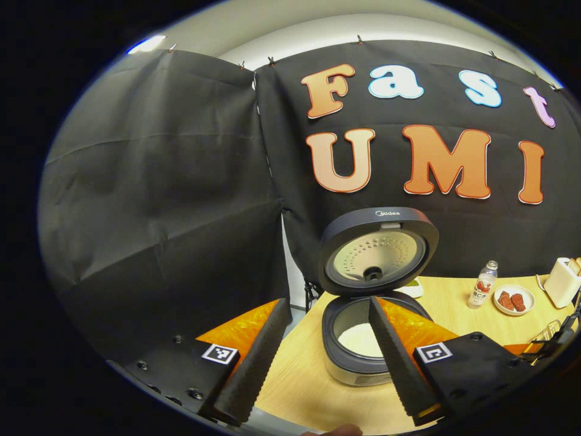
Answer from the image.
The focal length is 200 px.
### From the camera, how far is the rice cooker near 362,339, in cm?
36.3cm

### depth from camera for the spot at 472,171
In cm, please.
43.9cm

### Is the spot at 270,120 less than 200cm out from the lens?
Yes

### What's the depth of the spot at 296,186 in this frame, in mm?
1073mm

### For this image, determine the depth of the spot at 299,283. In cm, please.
140.2cm

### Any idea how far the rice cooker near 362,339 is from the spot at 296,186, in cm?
90.0cm

